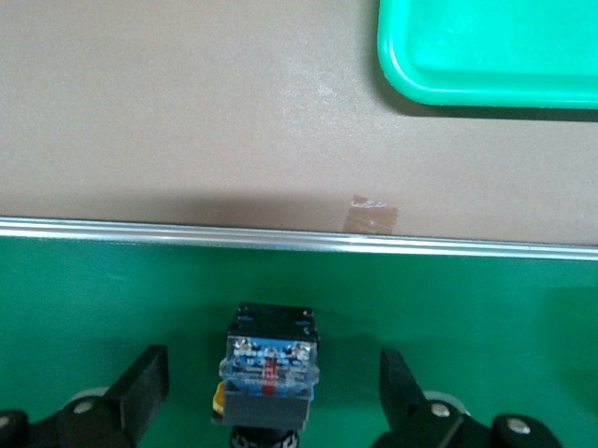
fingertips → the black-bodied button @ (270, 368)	38 millimetres.
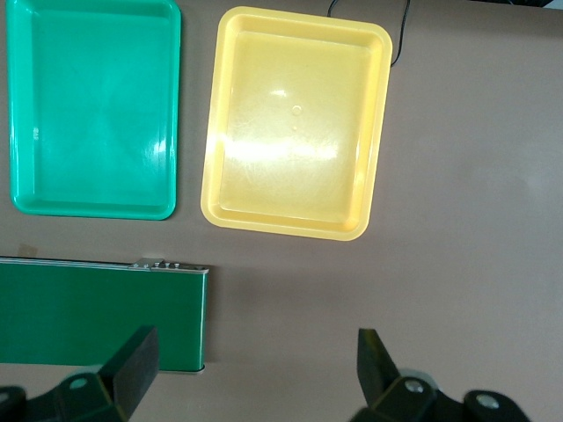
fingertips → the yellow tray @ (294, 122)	434 millimetres.
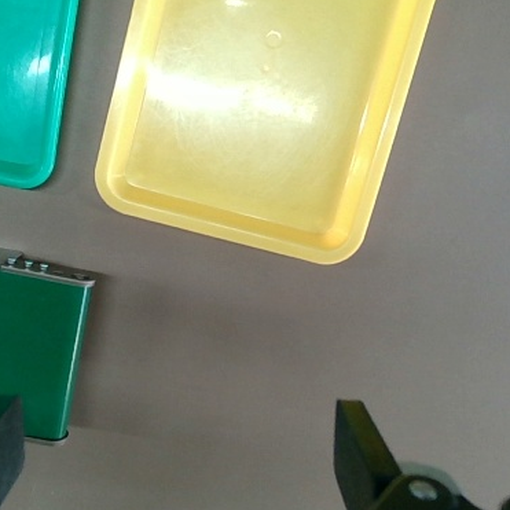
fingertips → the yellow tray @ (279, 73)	410 millimetres.
